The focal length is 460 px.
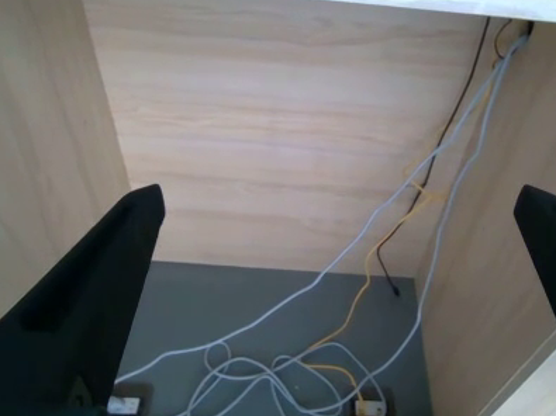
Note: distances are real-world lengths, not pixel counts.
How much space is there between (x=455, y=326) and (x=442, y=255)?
0.171 m

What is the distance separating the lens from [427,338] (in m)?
1.099

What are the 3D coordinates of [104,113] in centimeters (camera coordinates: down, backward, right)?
(-17.9, -92.7, -32.6)

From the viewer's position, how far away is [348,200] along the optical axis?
42.27 inches

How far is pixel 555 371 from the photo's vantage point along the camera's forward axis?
630mm

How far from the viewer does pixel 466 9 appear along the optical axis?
29.6cm

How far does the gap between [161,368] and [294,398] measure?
0.309m

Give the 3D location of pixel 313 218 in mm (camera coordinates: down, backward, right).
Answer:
(28, -1124, 86)

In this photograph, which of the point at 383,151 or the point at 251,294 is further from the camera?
the point at 251,294

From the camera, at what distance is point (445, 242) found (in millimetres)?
1022

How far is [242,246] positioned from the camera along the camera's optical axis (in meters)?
1.212

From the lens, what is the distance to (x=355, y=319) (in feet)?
3.797

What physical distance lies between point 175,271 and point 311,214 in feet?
1.315

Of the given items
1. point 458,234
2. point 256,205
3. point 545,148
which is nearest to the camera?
point 545,148

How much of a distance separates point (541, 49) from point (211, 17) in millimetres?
524

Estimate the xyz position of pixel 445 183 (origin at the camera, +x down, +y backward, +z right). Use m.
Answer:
(-0.051, -0.997, 0.362)

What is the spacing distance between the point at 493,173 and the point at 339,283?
1.746 ft

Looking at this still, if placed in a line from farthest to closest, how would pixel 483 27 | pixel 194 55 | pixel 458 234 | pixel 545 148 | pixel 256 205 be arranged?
1. pixel 256 205
2. pixel 458 234
3. pixel 194 55
4. pixel 483 27
5. pixel 545 148

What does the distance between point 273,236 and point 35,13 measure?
680 mm

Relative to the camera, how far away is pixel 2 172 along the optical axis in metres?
0.634

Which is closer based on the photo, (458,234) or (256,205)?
(458,234)

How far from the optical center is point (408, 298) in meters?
1.197

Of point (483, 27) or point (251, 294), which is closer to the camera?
point (483, 27)
